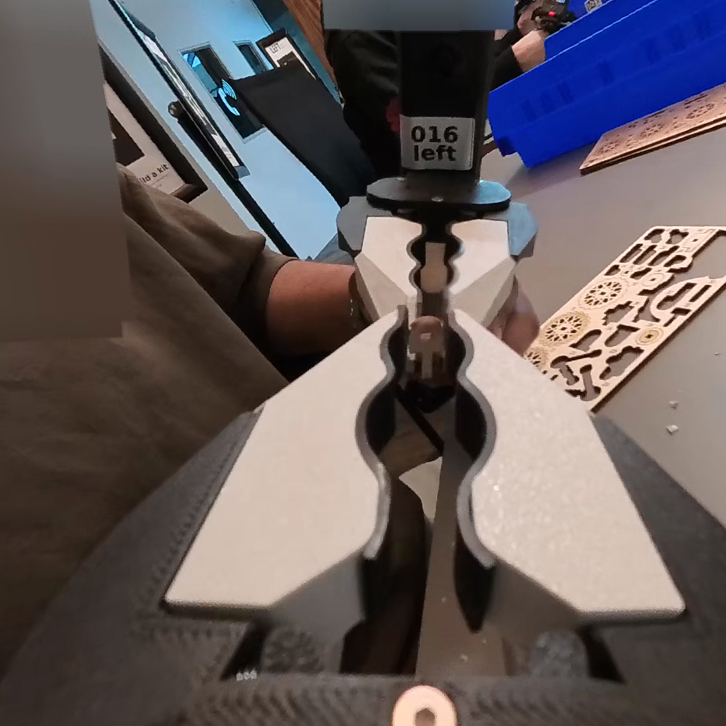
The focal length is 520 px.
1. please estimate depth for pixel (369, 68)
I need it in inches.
46.5
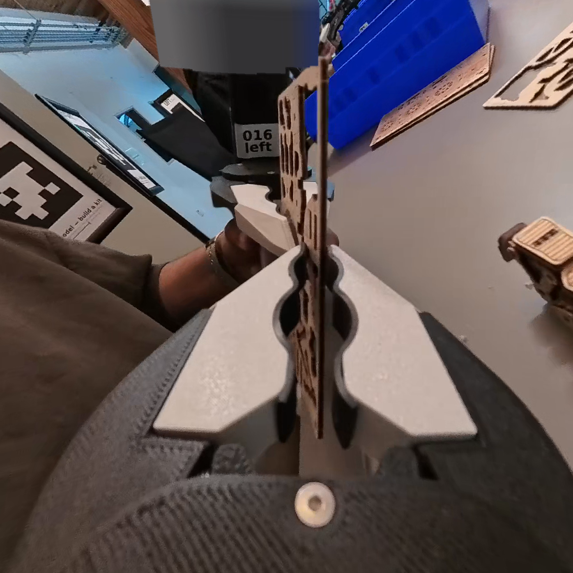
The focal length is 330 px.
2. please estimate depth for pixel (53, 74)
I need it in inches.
154.2
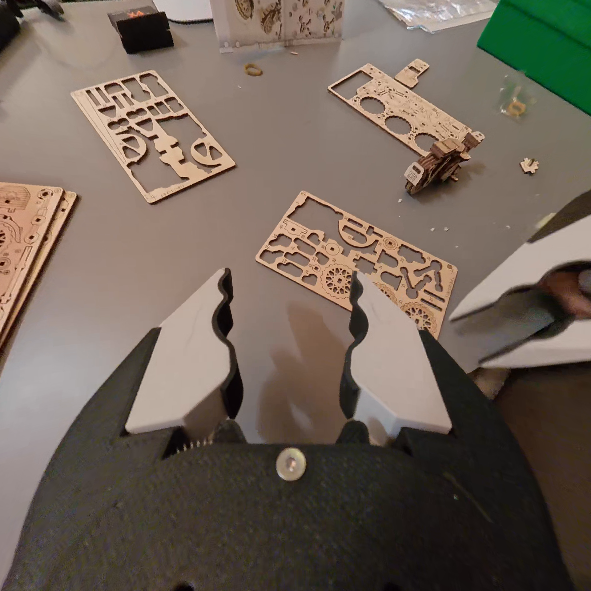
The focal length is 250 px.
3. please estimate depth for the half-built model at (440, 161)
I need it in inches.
9.1
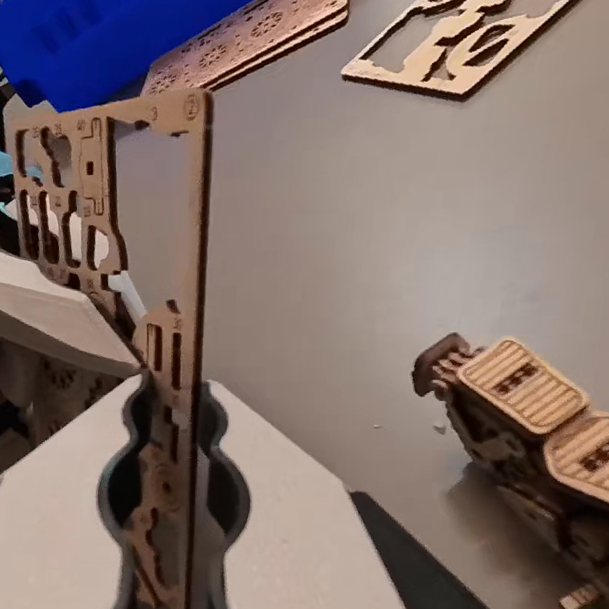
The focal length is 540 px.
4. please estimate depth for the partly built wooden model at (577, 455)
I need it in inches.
4.8
